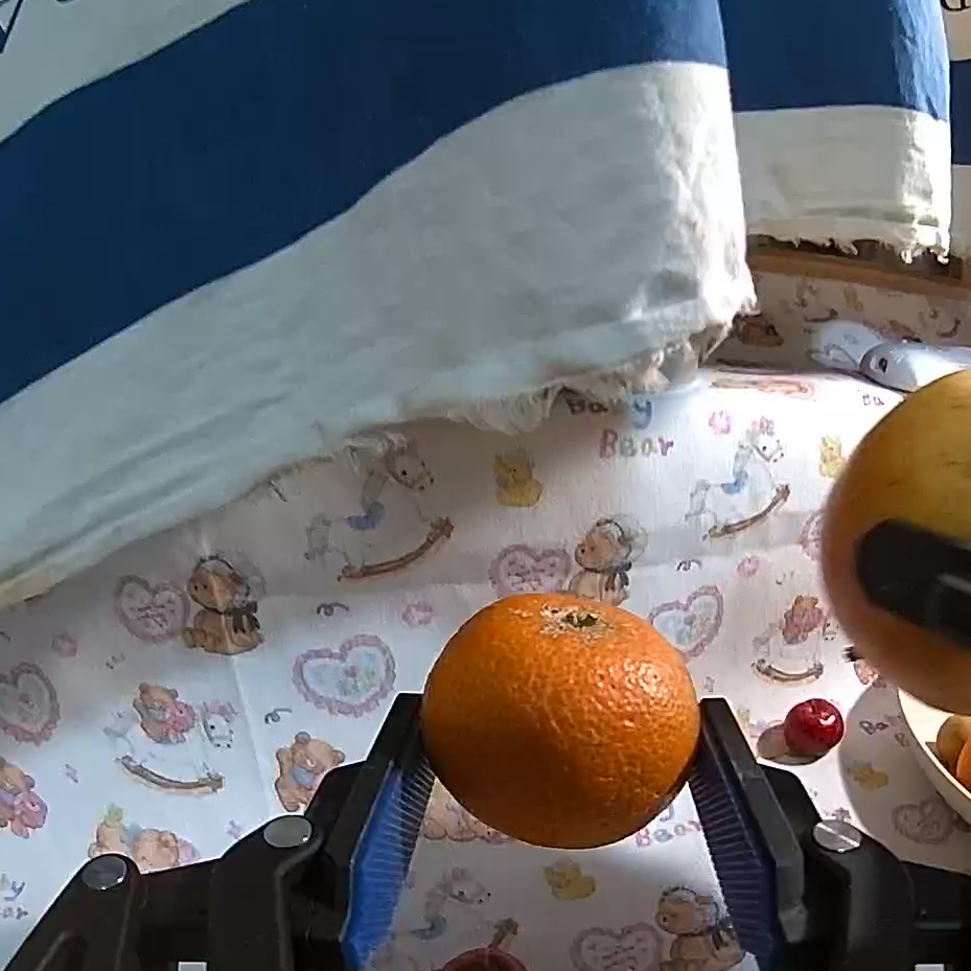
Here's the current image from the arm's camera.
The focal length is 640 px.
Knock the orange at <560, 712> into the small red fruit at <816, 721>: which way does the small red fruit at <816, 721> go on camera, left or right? Right.
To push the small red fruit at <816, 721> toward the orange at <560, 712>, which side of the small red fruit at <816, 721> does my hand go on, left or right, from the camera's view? Right.
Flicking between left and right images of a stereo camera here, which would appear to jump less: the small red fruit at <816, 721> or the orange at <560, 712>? The small red fruit.
